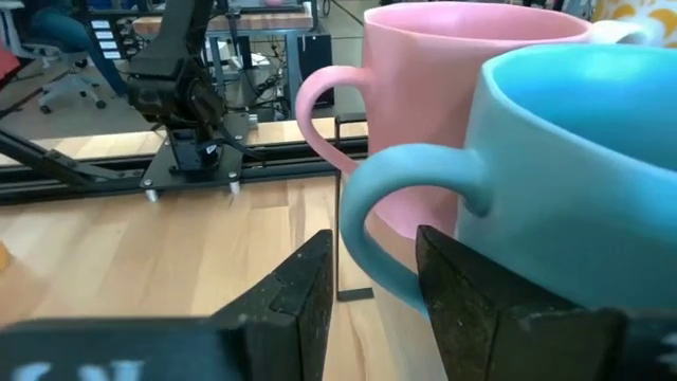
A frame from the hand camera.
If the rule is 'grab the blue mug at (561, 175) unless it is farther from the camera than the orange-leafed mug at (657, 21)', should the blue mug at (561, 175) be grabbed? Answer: Yes
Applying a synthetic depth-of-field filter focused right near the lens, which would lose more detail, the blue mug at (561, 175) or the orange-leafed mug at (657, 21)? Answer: The orange-leafed mug
